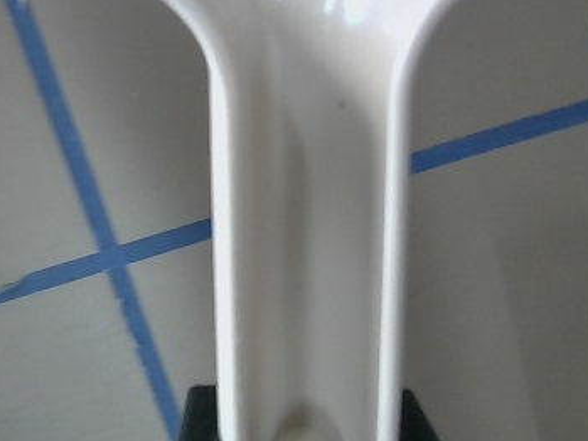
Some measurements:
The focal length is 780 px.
Q1. I'm wondering how far the point at 294,140 is from the point at 85,398. Use centimetres. No need to be exact. Write numbers in words.
A1. Twenty-six centimetres

Q2. Which would the camera see as farther away: the point at 69,90 or the point at 398,140?
A2. The point at 69,90

Q3. Figure out the depth difference between the point at 122,251 and the closer point at 294,140
Use centimetres. No need to be exact. Write numbers in words.
A3. Twenty centimetres

